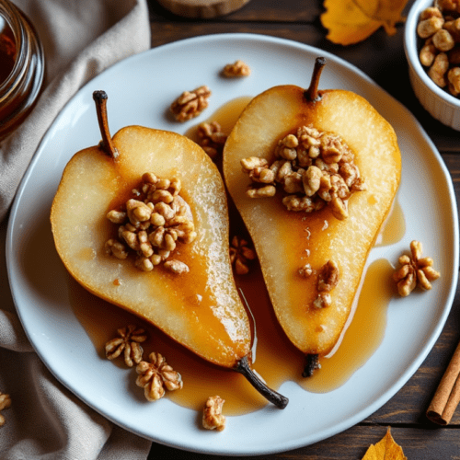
I'd like the real length of the pear stem seen at <104, 123>, please. Answer in a sentence.

A ruler laid along the pear stem seen at <104, 123> would read about 3.0 cm.

What's the actual width across the walnut half seen at <414, 270>? Answer in a sentence.

Edge to edge, the walnut half seen at <414, 270> spans 1.8 cm.

What is the depth value of the pear stem seen at <104, 123>? Answer in a sentence.

The pear stem seen at <104, 123> sits 39.0 cm from the camera.

Next, the distance between the walnut half seen at <414, 270> and the pear stem seen at <104, 123>. Answer in a sentence.

Taking depth into account, the walnut half seen at <414, 270> and the pear stem seen at <104, 123> are 15.5 cm apart.

